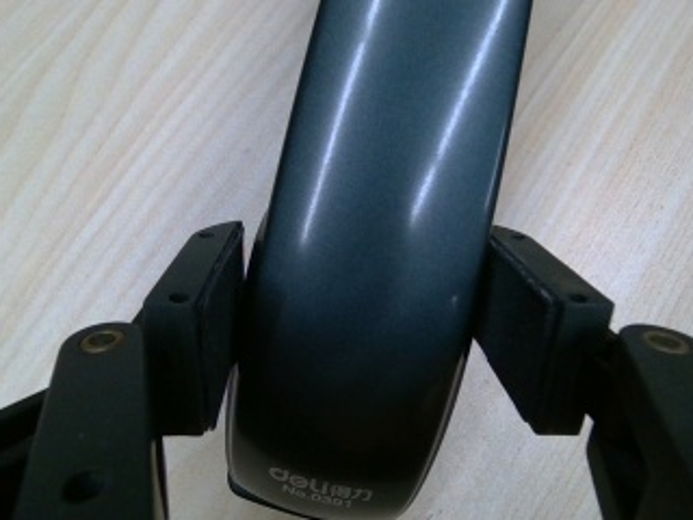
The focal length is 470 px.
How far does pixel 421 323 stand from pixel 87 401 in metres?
0.05

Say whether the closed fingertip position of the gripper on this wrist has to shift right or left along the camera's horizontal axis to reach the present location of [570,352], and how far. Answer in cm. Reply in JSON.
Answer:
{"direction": "right", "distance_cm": 3.0}

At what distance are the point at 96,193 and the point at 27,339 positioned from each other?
0.05 meters

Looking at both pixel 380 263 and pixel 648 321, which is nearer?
pixel 380 263

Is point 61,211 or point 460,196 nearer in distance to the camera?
point 460,196

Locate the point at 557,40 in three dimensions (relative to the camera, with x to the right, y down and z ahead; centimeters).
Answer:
(7.6, -8.0, 17.3)

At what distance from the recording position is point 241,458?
0.09 m

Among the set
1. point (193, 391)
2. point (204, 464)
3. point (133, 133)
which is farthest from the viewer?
point (133, 133)

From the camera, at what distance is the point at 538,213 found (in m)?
0.16

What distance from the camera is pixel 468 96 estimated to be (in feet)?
0.28

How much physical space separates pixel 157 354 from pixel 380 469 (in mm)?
44

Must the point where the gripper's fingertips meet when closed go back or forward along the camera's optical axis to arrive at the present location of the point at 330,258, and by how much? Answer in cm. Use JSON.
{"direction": "back", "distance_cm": 2.9}

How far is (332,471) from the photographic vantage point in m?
0.08

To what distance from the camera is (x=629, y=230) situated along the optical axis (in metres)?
0.16

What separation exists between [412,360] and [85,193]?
0.13 m

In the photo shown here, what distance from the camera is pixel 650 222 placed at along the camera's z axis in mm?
159

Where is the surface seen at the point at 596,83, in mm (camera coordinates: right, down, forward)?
(89, -63, 170)

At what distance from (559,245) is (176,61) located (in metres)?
0.15

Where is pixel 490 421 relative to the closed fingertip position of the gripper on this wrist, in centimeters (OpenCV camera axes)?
(3.8, 4.7, 3.2)

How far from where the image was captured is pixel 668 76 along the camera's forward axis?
0.17 m

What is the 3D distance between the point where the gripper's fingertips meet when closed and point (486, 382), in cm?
6.2

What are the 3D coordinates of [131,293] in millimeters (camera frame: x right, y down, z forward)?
(-69, 11, 147)

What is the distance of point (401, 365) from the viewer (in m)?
0.08

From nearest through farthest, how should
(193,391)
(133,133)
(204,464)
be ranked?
1. (193,391)
2. (204,464)
3. (133,133)

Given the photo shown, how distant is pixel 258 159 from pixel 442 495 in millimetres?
120

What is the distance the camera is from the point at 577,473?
14.1 cm

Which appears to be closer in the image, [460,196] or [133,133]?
[460,196]
